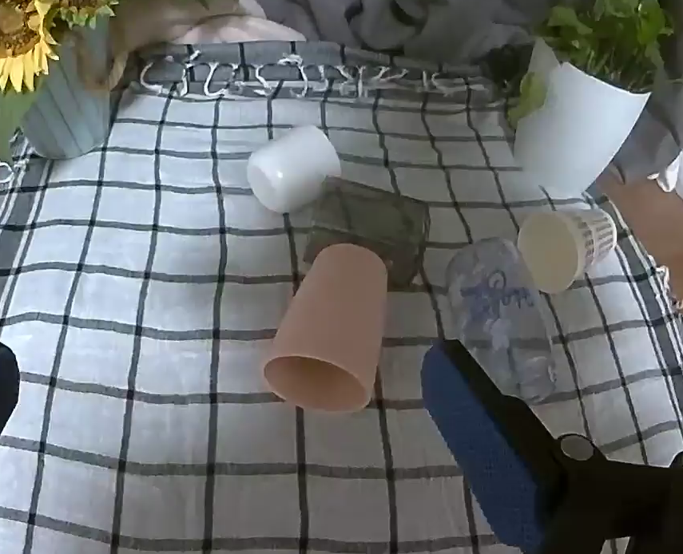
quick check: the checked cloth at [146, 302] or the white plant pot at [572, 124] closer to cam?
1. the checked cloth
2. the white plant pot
1
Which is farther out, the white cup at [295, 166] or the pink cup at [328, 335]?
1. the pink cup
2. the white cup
2
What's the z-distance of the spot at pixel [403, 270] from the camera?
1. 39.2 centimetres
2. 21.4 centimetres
1
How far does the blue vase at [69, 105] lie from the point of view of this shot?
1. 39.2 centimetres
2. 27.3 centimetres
1
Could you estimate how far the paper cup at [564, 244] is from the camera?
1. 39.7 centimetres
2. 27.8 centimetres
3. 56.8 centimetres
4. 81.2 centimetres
1
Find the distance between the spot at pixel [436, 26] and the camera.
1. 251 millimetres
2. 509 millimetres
2
